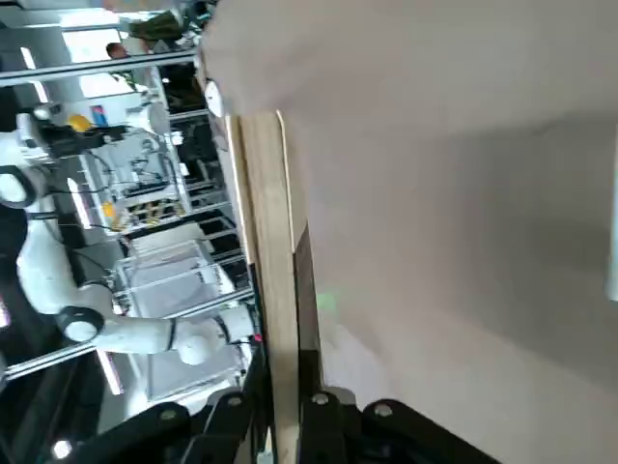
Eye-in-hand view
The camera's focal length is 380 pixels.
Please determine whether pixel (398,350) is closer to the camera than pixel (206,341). Yes.
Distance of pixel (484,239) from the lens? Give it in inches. Maybe 16.6 inches.
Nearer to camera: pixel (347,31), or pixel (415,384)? That's pixel (347,31).
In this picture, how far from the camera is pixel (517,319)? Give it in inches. It's roughly 16.0 inches from the lens.
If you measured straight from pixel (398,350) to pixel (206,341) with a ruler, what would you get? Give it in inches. 28.0 inches
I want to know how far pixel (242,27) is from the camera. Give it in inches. Approximately 38.9 inches.
